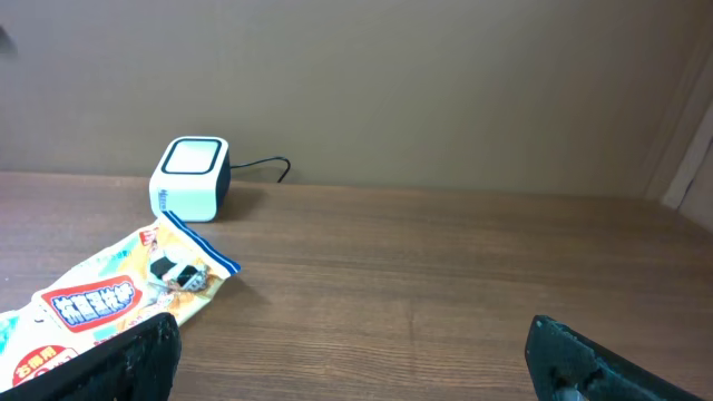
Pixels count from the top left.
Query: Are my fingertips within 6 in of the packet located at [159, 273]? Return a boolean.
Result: false
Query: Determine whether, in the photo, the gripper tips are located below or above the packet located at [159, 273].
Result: below
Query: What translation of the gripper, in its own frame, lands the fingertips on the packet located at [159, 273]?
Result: left by 7.1 in, down by 5.1 in, forward by 8.0 in
